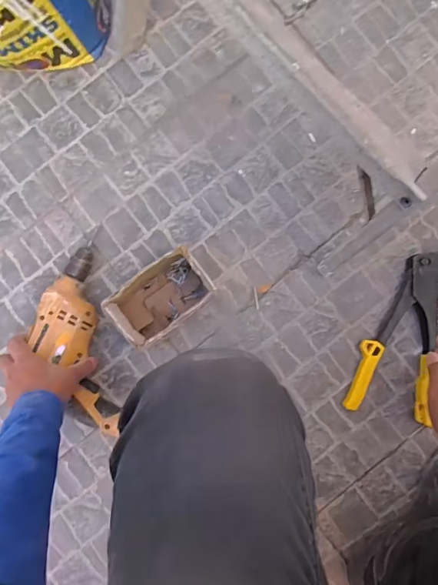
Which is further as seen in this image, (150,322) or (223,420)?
(150,322)

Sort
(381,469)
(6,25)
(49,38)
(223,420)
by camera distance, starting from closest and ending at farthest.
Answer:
1. (223,420)
2. (6,25)
3. (49,38)
4. (381,469)

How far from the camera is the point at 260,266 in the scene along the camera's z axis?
0.660 metres

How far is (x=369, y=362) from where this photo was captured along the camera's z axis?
0.634 meters

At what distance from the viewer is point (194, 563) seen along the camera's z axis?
0.284 m

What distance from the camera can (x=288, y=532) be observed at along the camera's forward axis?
0.319m

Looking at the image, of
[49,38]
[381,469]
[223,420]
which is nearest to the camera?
[223,420]

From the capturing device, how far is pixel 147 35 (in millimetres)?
674

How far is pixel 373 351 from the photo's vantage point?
63.3cm

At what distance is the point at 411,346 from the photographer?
0.655 meters

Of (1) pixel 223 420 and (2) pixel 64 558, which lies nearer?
(1) pixel 223 420

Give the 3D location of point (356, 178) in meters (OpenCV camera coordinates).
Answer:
(0.203, -0.168, 0.645)

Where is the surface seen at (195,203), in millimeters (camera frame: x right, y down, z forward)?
(-36, -135, 665)

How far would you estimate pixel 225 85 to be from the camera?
0.660 meters

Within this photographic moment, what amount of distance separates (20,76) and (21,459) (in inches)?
22.08

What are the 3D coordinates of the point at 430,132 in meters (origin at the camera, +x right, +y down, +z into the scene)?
(0.321, -0.242, 0.664)

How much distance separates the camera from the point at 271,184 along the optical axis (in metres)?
0.661

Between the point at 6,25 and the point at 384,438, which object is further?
the point at 384,438

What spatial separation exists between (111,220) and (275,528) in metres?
0.490

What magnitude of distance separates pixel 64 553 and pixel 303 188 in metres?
0.649

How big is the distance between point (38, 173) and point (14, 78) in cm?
14.9

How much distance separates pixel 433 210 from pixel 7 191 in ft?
2.109

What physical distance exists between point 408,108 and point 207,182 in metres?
0.328
